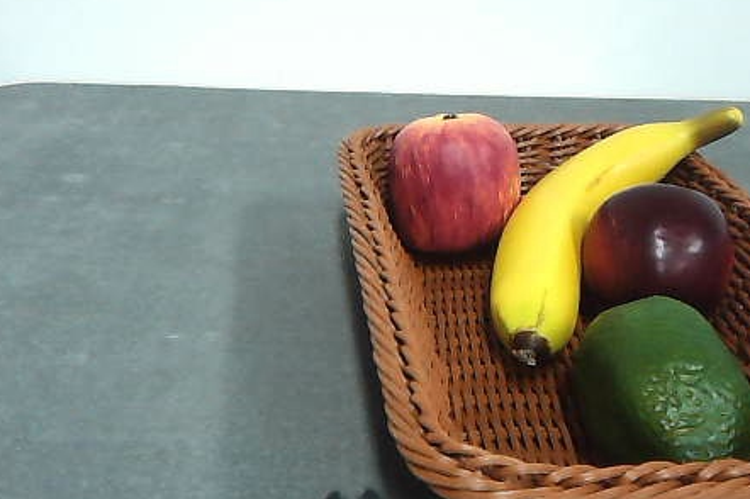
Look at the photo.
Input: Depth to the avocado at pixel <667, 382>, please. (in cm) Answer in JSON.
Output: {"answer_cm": 25.0}
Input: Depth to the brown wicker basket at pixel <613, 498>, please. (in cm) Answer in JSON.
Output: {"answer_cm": 20.6}
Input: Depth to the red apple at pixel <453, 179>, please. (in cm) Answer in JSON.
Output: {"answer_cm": 37.3}
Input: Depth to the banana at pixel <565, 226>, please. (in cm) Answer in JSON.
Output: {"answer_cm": 36.0}
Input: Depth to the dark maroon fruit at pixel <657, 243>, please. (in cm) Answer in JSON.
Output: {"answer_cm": 32.7}
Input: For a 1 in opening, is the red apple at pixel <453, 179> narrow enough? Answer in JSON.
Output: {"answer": false}
